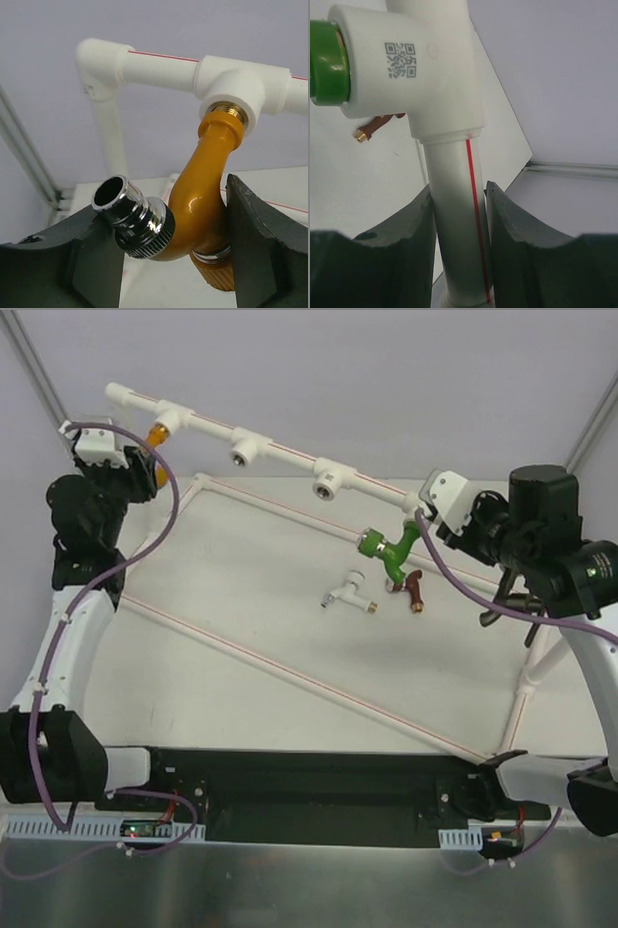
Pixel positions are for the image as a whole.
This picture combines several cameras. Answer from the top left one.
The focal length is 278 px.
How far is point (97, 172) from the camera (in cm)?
61.4
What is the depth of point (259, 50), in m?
0.445
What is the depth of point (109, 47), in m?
0.226
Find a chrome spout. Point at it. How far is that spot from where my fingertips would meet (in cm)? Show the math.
Where the fingertips would meet: at (178, 184), depth: about 14.9 cm
Chrome spout: at (130, 215), depth: about 9.9 cm
Forward = object depth - fingertip depth = 9.9 - 14.9 = -5.0 cm
Right of the fingertips: about -1.7 cm
Down from the fingertips: about 0.6 cm
Distance = sqrt(forward^2 + right^2 + down^2) = sqrt((-5.0)^2 + (-1.7)^2 + 0.6^2) = 5.3 cm
